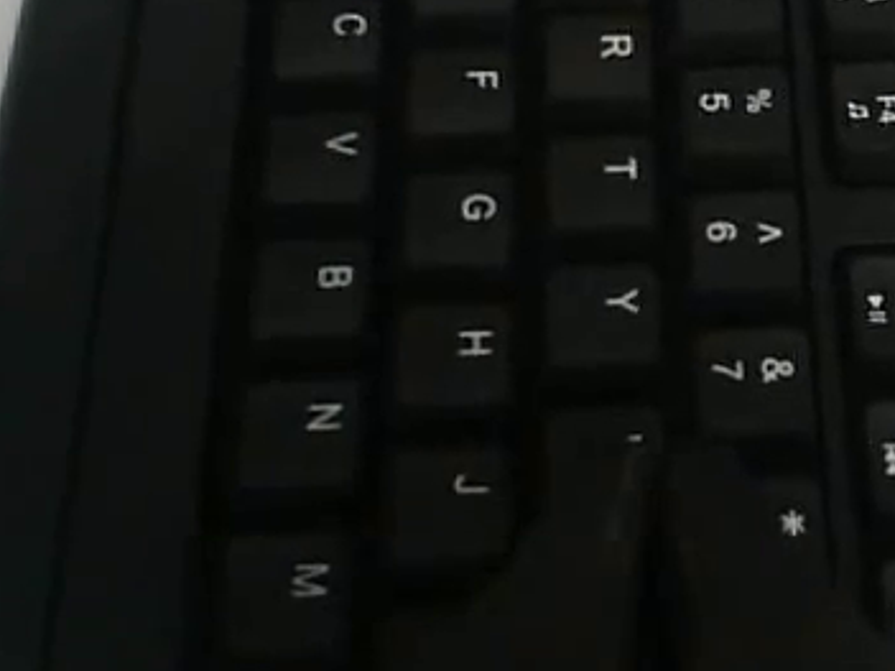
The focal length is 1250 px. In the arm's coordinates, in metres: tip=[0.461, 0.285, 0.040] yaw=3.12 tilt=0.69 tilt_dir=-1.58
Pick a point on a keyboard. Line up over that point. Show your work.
Keyboard: pixel (503, 100)
Spot straight below the gripper: (648, 606)
Error right in the image ~ -0.019 m
Error up in the image ~ 0.066 m
Image right, in the arm's axes = (cos(yaw), sin(yaw)) = (cos(3.12), sin(3.12)) = (-1.000, 0.022)
Image up, in the arm's axes = (-sin(yaw), cos(yaw)) = (-0.022, -1.000)
Move = error right * image right + error up * image up = -0.019 * (-1.000, 0.022) + 0.066 * (-0.022, -1.000) = (0.018, -0.066) m
New position = tip + move = (0.461, 0.285) + (0.018, -0.066) = (0.479, 0.219) m
Distance to move = sqrt(0.018**2 + (-0.066)**2) = 0.068 m
Lined up before the move (within 0.02 m)? 0.068 >= 0.02, so no
